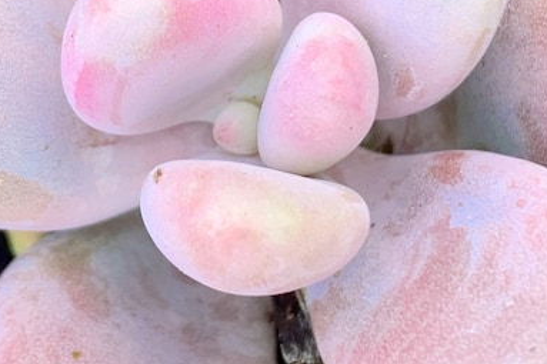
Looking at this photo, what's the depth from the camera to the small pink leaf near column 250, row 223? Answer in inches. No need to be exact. Approximately 3in.
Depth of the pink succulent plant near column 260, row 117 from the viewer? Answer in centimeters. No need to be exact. It's about 8cm away.
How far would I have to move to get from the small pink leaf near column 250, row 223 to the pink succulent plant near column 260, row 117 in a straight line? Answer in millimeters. I'd say 9mm.
